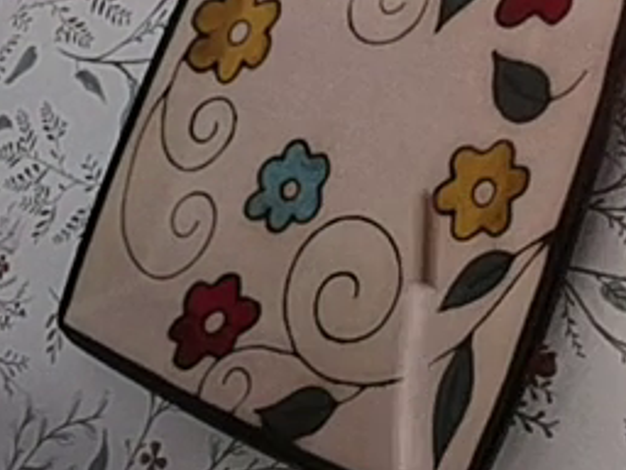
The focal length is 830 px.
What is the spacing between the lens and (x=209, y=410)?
28.8cm

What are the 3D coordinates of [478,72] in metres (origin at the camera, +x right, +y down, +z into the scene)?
(0.056, -0.055, 0.277)

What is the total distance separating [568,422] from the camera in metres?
0.233

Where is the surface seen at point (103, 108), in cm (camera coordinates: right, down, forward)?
(-10.6, -6.5, 41.5)

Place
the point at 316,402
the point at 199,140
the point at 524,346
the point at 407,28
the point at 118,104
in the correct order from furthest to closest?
the point at 118,104 > the point at 199,140 > the point at 407,28 > the point at 316,402 > the point at 524,346

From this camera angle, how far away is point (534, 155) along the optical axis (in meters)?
0.252

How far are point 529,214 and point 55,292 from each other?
244 millimetres

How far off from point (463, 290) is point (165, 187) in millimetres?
149

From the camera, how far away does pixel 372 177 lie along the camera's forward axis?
0.290 metres

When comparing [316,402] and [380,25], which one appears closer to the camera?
[316,402]

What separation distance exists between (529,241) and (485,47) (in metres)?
0.076

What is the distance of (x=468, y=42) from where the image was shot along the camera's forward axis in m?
0.284

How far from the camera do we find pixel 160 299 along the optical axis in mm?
330

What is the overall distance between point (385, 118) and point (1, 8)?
0.352 meters

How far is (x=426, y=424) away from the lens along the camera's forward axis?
0.244 metres

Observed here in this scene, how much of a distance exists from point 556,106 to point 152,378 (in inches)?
6.91

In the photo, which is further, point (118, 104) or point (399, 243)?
point (118, 104)

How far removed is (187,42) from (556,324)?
0.681 ft

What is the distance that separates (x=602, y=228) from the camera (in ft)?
0.805

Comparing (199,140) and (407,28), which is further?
(199,140)

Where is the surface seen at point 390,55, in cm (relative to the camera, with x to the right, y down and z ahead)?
(2.9, -6.6, 30.3)

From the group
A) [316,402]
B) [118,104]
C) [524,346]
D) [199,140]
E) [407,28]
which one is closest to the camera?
[524,346]

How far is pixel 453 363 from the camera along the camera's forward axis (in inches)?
9.70
